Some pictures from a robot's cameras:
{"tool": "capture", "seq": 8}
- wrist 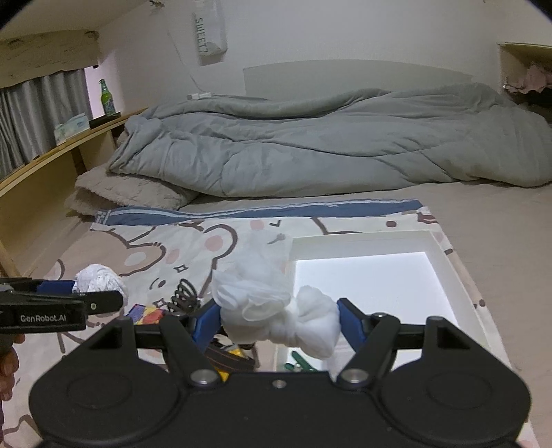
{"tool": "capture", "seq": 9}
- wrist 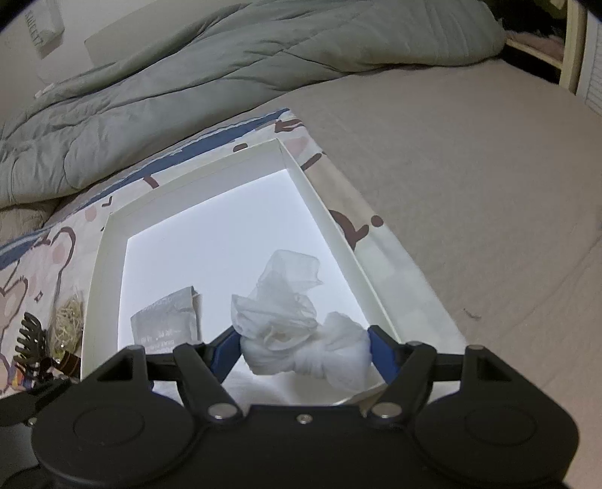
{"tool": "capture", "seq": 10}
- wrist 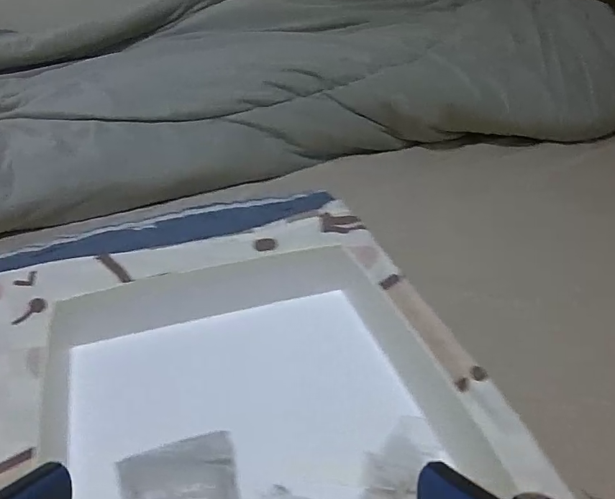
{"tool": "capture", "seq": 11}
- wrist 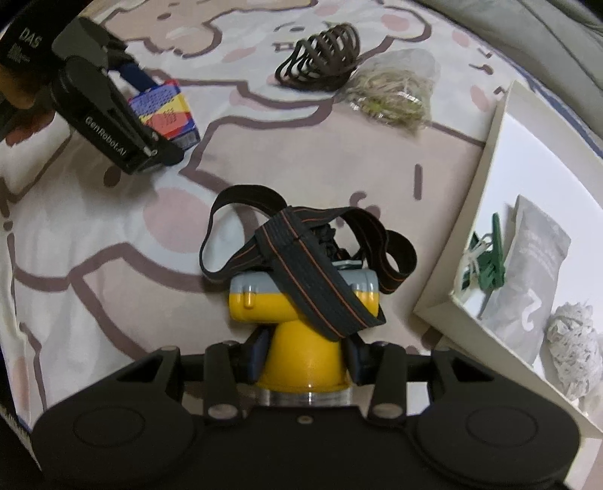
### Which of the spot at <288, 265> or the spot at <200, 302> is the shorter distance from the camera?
spot at <288, 265>

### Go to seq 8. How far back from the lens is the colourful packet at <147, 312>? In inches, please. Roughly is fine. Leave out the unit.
16

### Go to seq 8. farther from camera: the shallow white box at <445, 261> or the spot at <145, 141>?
spot at <145, 141>

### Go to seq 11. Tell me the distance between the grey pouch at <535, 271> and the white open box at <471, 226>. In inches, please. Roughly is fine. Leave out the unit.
3

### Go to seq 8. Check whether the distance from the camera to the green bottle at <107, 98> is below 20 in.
no

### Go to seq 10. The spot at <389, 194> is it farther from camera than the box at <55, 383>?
yes

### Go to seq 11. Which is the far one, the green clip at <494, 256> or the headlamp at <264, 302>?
green clip

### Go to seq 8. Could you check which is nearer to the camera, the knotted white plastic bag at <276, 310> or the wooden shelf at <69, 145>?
knotted white plastic bag

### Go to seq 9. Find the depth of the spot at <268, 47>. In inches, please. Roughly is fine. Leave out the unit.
20

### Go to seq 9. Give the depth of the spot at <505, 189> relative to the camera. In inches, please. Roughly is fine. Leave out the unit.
12

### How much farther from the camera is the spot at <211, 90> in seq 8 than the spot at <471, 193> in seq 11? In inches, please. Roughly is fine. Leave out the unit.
35

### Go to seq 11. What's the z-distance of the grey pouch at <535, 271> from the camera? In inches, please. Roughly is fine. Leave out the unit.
6

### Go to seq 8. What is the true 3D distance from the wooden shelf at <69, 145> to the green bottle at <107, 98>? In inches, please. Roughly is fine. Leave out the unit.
21

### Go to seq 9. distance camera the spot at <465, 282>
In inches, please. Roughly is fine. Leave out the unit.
9

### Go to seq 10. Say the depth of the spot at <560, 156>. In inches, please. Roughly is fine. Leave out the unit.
34

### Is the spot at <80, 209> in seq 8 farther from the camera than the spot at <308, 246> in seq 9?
yes

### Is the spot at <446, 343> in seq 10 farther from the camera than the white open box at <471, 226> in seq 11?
yes

